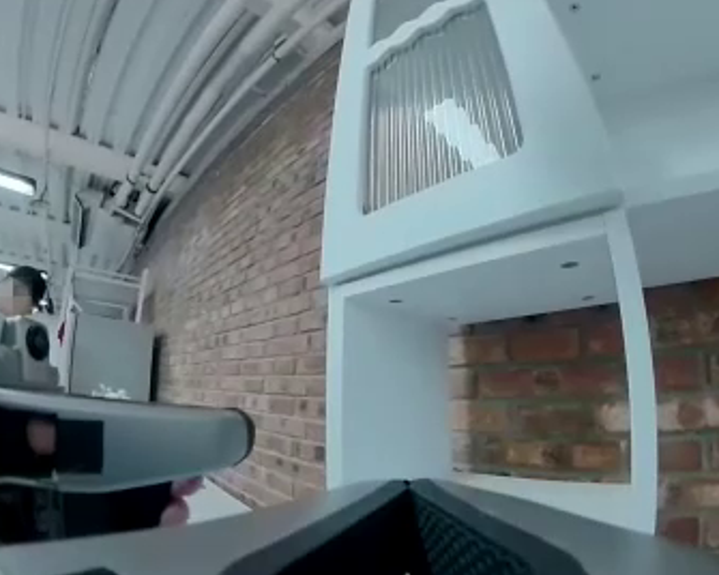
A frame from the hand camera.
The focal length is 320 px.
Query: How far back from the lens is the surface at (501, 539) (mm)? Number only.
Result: 54
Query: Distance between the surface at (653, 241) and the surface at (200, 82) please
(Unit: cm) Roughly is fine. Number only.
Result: 232
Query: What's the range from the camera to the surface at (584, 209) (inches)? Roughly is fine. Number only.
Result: 7
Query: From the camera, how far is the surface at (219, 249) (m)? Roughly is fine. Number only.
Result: 1.55
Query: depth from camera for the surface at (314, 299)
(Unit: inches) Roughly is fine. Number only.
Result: 36
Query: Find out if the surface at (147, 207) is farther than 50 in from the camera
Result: Yes.
